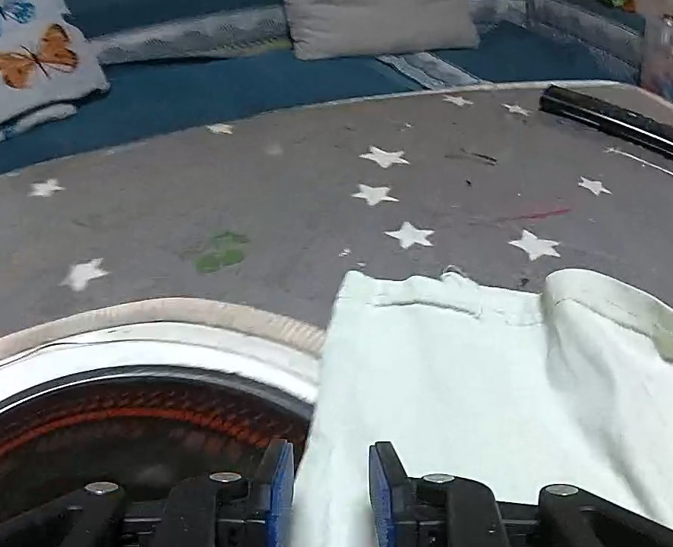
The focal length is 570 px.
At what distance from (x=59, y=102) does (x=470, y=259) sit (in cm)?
128.1

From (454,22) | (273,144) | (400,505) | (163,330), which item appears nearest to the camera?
(400,505)

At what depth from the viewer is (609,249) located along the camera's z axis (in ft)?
1.014

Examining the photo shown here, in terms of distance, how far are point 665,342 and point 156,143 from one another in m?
0.356

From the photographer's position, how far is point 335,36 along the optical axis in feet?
5.087

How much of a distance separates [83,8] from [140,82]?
31.5 cm

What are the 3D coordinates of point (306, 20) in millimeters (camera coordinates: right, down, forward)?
(-87, -745, 1548)

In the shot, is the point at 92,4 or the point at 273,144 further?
the point at 92,4

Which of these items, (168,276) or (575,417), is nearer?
(575,417)

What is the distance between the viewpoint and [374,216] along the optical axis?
12.84 inches

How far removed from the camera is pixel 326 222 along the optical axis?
0.320 m

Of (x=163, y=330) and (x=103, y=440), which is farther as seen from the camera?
(x=163, y=330)

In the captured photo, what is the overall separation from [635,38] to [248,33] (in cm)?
116.4

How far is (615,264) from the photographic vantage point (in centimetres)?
29.9

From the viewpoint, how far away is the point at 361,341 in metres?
0.238

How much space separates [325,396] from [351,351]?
26mm

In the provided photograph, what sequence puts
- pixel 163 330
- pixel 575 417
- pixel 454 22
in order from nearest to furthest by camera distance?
pixel 575 417 < pixel 163 330 < pixel 454 22

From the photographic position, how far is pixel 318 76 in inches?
56.99

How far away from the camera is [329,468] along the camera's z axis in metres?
0.179

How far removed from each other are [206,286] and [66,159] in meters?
0.202

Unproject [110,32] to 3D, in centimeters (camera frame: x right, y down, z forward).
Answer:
(-65.6, -71.8, 146.2)

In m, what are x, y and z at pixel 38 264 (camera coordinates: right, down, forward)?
(-0.169, -0.008, 0.290)

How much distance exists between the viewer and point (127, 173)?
1.202 ft
